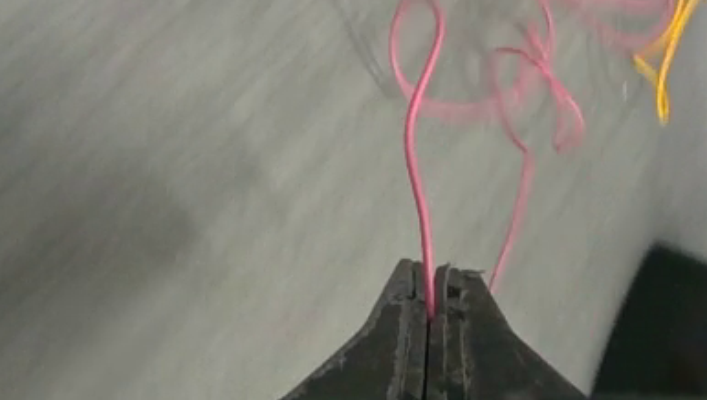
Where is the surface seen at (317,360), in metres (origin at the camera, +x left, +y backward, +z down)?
(0.008, -0.198, 0.039)

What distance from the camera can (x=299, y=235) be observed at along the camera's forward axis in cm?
18.2

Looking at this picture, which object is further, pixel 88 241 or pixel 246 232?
pixel 246 232

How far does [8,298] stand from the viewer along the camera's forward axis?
0.450 ft

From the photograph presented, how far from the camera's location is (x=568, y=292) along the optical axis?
0.962 ft

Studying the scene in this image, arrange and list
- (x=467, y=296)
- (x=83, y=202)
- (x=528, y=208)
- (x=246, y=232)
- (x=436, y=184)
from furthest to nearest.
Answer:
(x=528, y=208) > (x=436, y=184) > (x=246, y=232) > (x=83, y=202) > (x=467, y=296)

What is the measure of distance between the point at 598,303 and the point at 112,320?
22.1 centimetres

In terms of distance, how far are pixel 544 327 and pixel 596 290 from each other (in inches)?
1.55

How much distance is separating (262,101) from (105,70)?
0.035 metres

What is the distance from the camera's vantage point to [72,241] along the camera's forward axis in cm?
14.3

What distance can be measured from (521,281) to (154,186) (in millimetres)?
149

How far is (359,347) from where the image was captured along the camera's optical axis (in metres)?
0.099

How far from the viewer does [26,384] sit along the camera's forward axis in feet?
0.472

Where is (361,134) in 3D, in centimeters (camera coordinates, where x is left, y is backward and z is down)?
(-0.3, -18.9, -1.5)

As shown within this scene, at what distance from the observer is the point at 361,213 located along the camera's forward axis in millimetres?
196

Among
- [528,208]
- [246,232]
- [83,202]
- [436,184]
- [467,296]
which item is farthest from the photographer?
[528,208]

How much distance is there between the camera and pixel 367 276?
0.204 meters

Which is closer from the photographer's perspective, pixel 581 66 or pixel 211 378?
pixel 211 378

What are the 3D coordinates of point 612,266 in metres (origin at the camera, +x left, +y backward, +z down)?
(-0.108, -0.319, 0.028)

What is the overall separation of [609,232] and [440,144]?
0.128 m

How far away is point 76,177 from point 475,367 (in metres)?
0.081

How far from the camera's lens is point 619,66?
0.279 metres

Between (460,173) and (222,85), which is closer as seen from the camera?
(222,85)
